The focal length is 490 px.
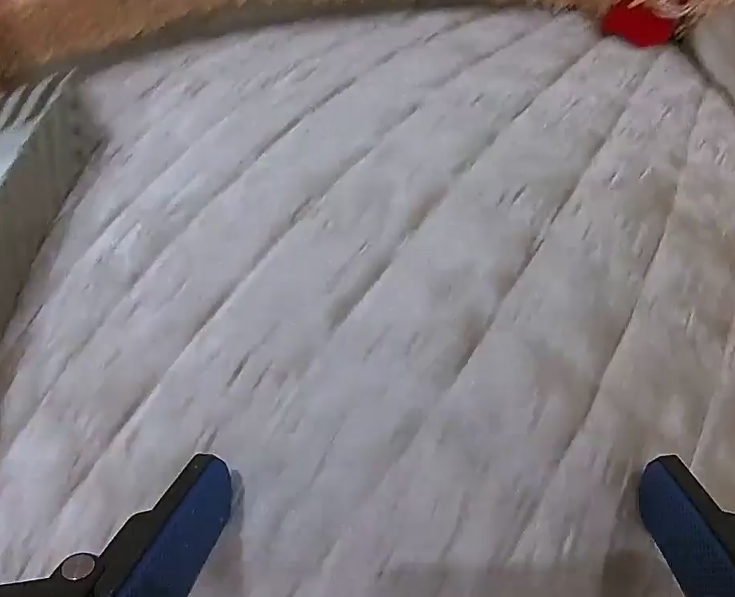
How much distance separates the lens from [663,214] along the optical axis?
0.532ft

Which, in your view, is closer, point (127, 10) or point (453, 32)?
point (127, 10)

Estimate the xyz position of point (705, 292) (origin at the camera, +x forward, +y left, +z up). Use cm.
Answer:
(14.2, -11.7, 0.4)

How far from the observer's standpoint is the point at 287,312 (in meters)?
0.147

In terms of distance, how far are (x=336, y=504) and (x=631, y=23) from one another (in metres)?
0.292

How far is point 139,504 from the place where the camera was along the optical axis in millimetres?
116

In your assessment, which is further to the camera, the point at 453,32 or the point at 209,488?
the point at 453,32

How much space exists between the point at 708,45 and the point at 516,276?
236 millimetres

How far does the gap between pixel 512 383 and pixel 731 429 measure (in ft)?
0.238

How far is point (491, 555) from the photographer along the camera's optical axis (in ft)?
0.347

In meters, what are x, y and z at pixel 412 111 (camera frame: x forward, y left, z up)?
(0.196, -0.017, 0.078)

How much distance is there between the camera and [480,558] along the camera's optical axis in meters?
0.106

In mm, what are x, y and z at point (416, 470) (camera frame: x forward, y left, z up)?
(120, -12, -44)

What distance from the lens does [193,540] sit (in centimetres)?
9.2

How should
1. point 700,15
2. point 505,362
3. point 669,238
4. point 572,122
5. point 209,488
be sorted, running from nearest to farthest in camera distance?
point 209,488 → point 505,362 → point 669,238 → point 572,122 → point 700,15

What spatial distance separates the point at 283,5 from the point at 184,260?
14.6 centimetres

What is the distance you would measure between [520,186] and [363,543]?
0.130 metres

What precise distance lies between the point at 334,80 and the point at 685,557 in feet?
0.723

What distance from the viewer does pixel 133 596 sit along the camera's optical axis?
6.5cm

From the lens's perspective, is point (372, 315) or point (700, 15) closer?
point (372, 315)

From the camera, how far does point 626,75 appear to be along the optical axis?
22.0 cm

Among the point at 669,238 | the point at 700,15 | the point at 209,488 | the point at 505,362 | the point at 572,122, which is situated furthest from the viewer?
the point at 700,15

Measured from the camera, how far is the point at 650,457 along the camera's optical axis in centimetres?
11.4
